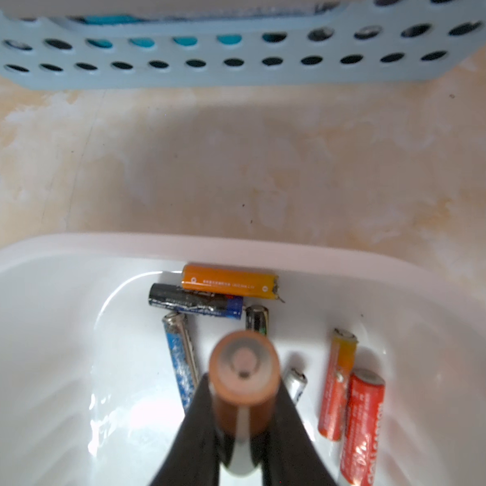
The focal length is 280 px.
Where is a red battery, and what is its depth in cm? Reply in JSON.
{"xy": [367, 386], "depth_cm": 11.8}
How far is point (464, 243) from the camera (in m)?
0.12
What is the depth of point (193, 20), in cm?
8.3
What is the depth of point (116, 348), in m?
0.14
